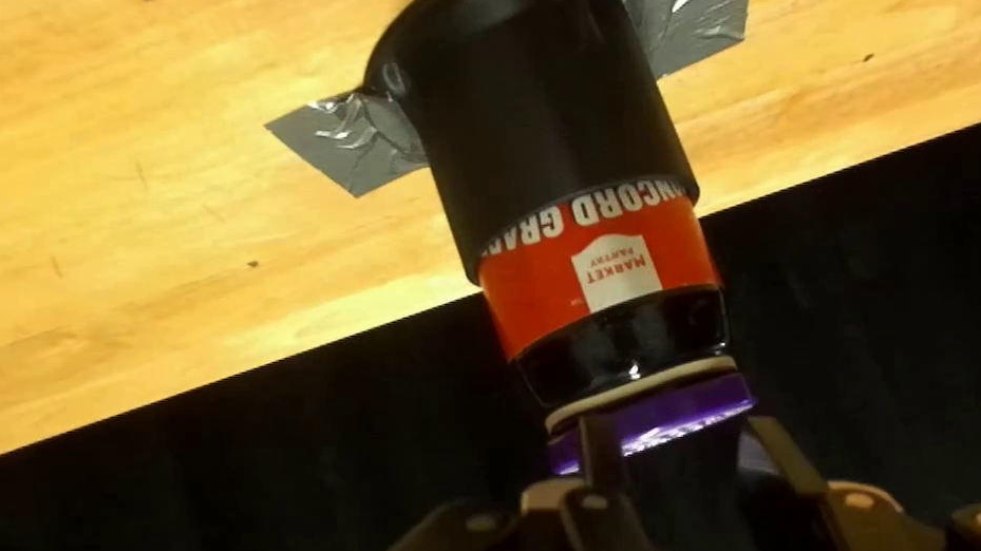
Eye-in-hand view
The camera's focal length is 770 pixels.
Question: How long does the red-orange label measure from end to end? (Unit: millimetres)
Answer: 64 millimetres

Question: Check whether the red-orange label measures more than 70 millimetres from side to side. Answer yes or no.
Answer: no

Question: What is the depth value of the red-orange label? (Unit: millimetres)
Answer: 207 millimetres

